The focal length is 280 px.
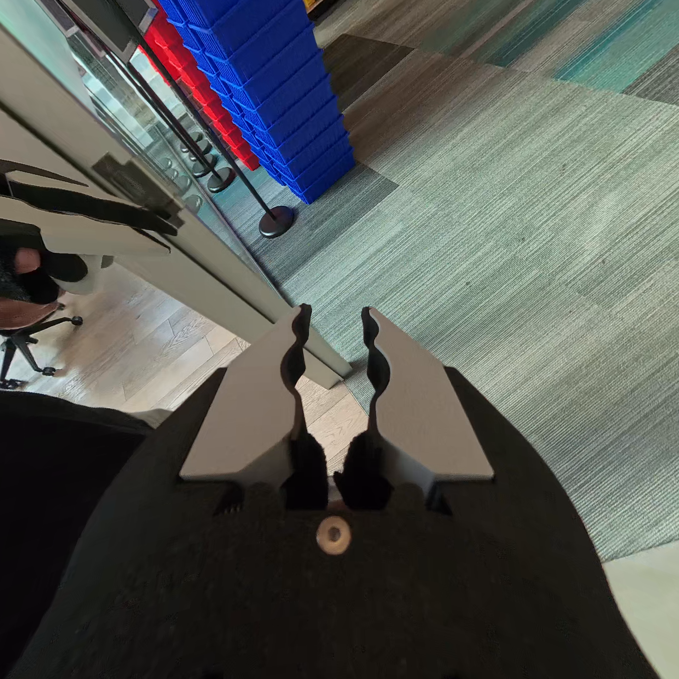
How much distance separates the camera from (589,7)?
1.579 meters

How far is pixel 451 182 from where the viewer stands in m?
1.462

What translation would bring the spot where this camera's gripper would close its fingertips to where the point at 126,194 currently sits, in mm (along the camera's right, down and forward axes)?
(-306, -193, 257)

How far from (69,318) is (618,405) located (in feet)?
10.239

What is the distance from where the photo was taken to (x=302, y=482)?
0.094 m

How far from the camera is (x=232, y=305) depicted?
64.4cm

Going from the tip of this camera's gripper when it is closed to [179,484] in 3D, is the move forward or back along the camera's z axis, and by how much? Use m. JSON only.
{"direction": "back", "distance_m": 0.091}

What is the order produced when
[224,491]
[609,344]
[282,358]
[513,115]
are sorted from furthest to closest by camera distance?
[513,115] > [609,344] > [282,358] > [224,491]

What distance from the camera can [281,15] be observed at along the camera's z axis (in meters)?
1.133

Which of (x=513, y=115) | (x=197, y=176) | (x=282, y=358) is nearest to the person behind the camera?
(x=282, y=358)

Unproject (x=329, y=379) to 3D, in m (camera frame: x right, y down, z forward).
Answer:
(-0.043, 0.166, 1.177)

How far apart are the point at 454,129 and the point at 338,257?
3.222 feet

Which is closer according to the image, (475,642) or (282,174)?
(475,642)

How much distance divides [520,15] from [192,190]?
2.523 m

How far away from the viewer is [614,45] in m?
1.426

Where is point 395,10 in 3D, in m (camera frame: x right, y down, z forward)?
(0.456, -2.696, 2.331)

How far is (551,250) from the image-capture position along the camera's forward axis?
1.152m

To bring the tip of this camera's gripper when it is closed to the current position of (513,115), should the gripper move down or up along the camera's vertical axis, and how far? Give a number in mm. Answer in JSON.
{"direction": "up", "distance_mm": 1151}

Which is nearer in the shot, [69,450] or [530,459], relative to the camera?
[530,459]

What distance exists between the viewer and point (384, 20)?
2335 mm

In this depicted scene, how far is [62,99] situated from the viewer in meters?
0.326

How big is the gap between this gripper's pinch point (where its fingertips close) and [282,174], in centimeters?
191.4

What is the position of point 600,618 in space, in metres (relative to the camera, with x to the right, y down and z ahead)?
(0.040, 0.043, 0.044)

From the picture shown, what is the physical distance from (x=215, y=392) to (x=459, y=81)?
2402mm

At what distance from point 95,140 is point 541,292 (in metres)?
1.322

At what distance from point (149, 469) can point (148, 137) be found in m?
4.134

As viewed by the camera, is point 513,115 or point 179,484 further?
point 513,115
